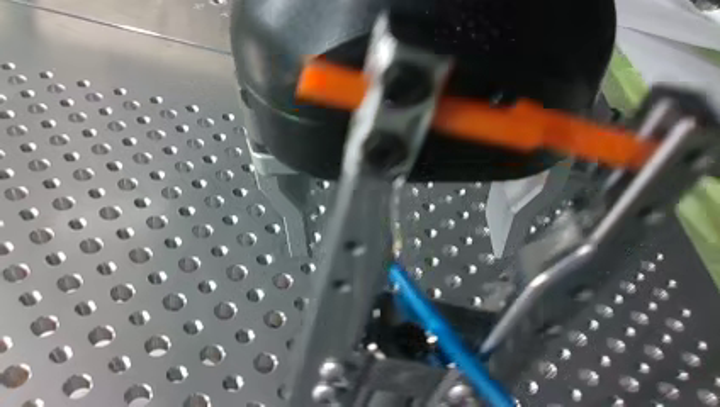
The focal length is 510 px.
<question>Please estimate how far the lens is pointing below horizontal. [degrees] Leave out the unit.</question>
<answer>42</answer>
